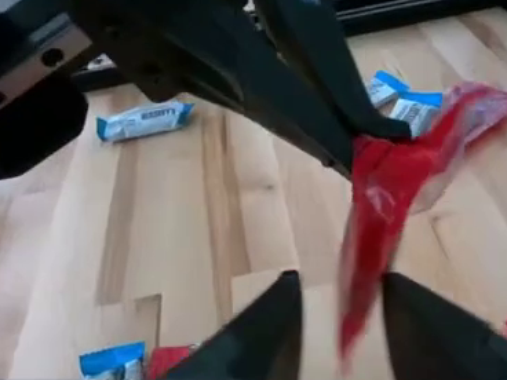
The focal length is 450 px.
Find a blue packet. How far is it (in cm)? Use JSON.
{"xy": [110, 365], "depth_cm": 23.4}
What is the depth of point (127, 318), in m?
0.27
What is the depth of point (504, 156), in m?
0.32
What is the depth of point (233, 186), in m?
0.34
